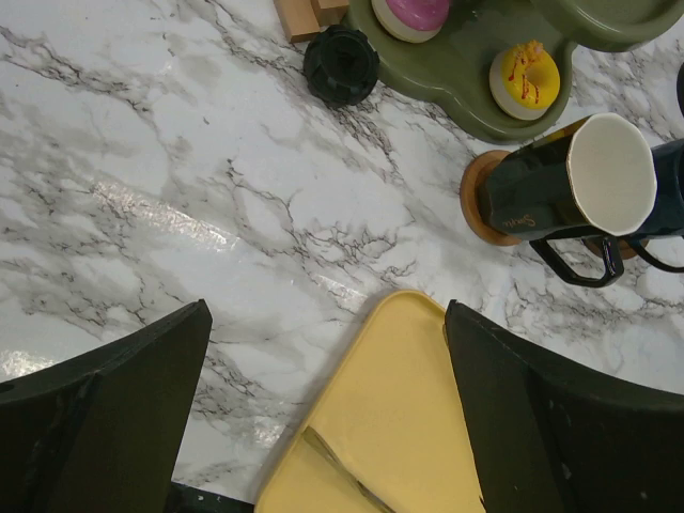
### How far do the fingertips need to slide left or right to match up with the tray at column 388, row 414?
right: 42 mm

### Teleop check — nudging the hand 20 mm forward, would it still be short of the tray at column 388, row 414? Answer yes or no.
yes

